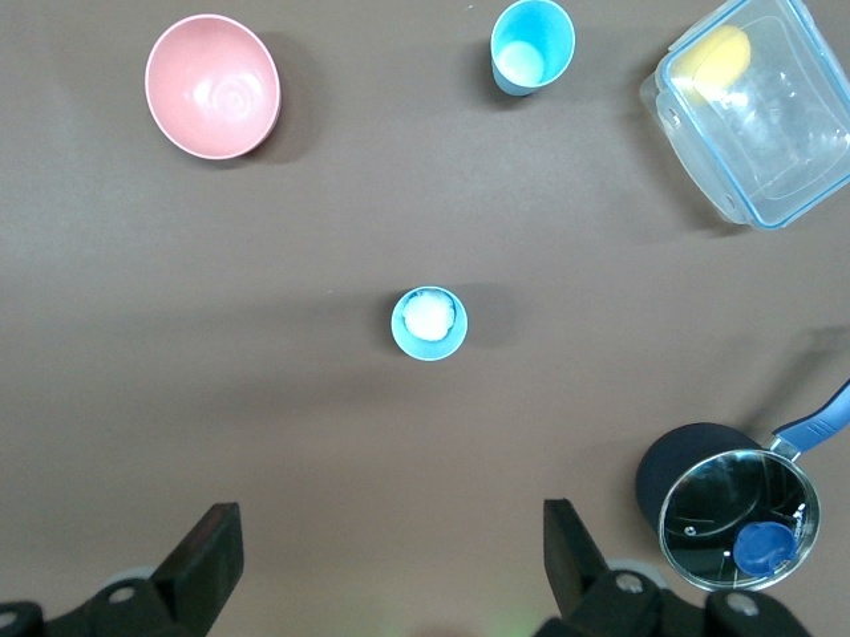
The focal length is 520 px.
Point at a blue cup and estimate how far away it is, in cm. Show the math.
Location: (533, 40)
Edges: (492, 48), (574, 48)
Size in the image = 574 − 492 = 82 px
Real size ≈ 8.3 cm
Distance from the camera = focal length × real size / size in the image = 520 × 8.3 / 82 = 52.6 cm
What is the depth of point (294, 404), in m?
0.627
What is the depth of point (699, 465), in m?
0.540
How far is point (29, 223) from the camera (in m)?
0.592
